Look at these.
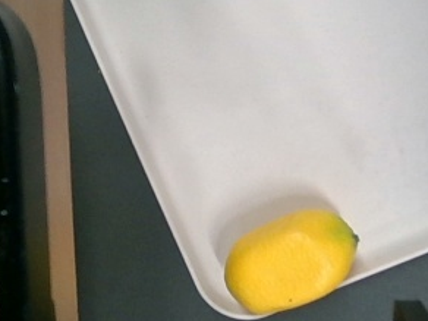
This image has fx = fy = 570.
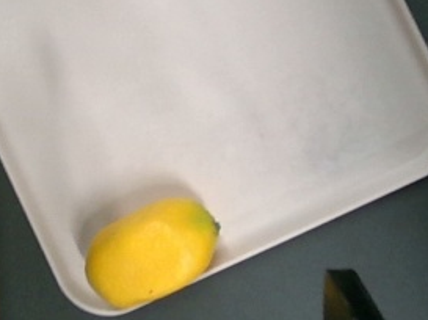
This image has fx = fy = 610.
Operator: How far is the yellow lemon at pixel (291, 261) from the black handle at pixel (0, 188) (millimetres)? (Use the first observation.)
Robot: 239
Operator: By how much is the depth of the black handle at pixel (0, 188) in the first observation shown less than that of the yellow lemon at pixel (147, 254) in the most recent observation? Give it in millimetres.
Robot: 236
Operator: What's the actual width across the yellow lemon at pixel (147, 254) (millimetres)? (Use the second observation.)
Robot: 52
